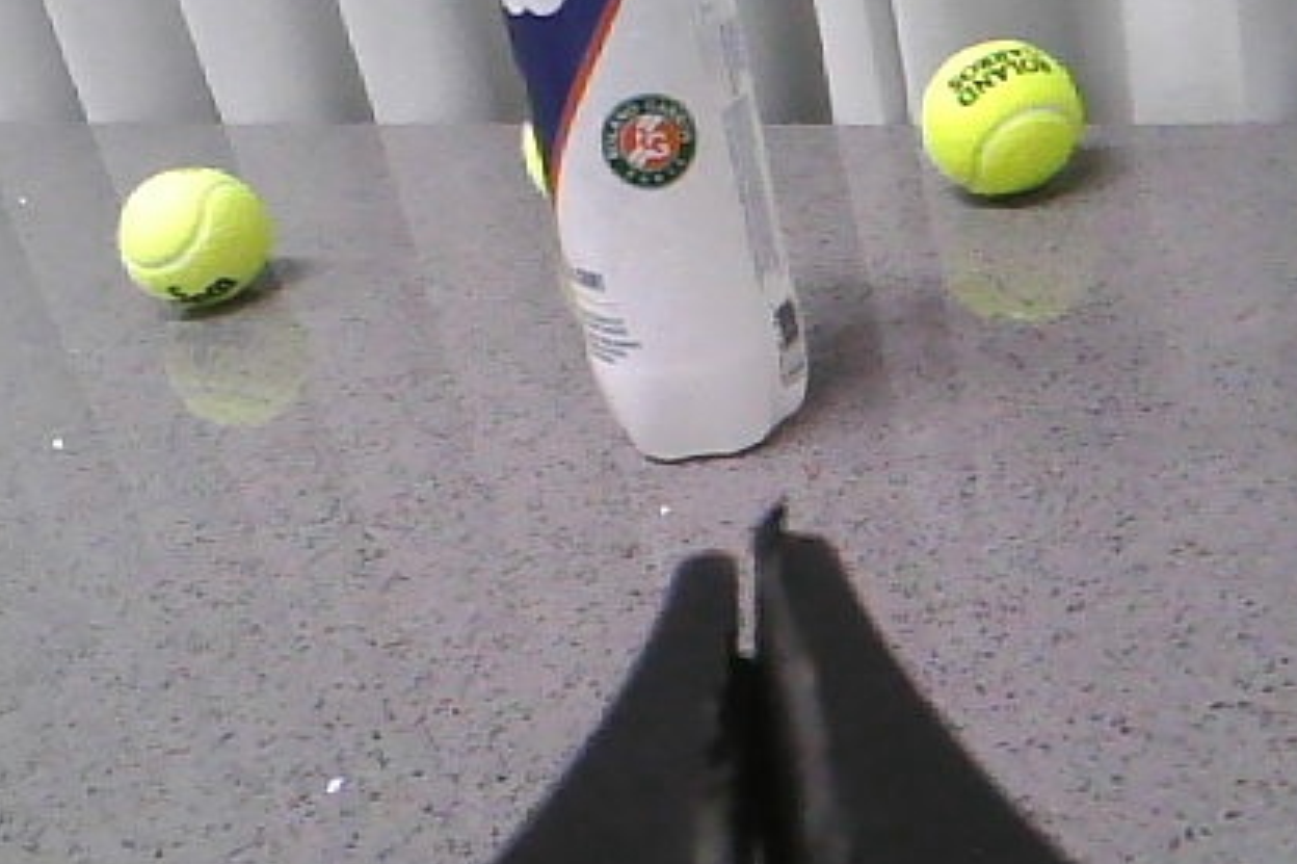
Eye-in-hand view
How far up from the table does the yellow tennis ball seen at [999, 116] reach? approximately 5.9 centimetres
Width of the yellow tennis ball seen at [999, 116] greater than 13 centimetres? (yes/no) no
